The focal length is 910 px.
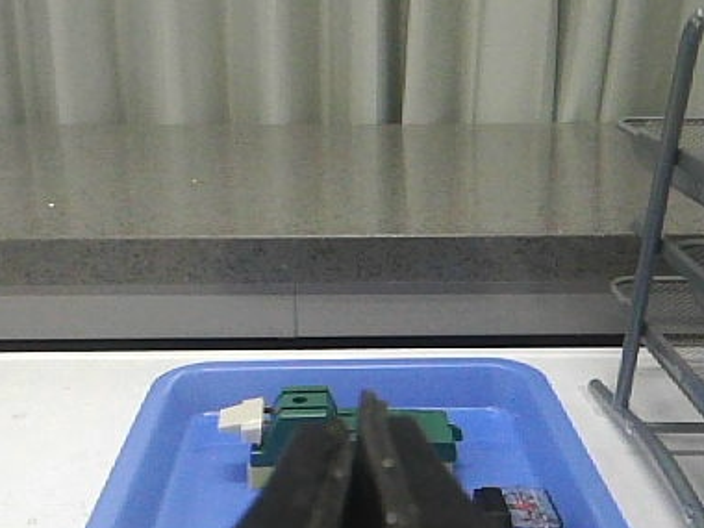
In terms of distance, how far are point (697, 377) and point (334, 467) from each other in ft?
1.39

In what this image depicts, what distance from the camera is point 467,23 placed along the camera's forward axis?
1243 millimetres

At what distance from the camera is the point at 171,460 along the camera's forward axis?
55.0 cm

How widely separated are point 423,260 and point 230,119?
65.7 cm

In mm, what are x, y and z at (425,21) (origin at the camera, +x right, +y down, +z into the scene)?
(99, -329, 1237)

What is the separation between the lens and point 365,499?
10.8 centimetres

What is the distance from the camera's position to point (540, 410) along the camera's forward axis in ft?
1.85

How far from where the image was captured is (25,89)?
4.200 feet

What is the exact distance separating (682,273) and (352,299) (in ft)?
0.96

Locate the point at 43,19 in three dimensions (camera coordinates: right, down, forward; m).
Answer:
(-0.415, -0.329, 1.232)

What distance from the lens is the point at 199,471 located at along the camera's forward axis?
0.55m

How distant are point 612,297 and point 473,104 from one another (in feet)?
1.96

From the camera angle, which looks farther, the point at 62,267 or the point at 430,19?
the point at 430,19

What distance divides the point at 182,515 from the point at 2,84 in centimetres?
93.9

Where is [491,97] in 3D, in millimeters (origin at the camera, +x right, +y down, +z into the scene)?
(193, -230, 1256)

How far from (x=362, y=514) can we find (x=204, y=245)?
0.61 meters

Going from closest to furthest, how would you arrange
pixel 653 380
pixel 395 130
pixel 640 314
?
pixel 640 314 → pixel 653 380 → pixel 395 130

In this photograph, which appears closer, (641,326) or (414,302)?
(641,326)

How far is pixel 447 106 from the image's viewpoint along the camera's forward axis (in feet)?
4.22

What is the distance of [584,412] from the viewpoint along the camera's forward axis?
2.052 feet

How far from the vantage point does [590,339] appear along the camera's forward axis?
0.74m

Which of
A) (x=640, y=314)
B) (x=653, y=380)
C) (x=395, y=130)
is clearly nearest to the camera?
(x=640, y=314)

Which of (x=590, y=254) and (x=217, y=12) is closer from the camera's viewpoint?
(x=590, y=254)
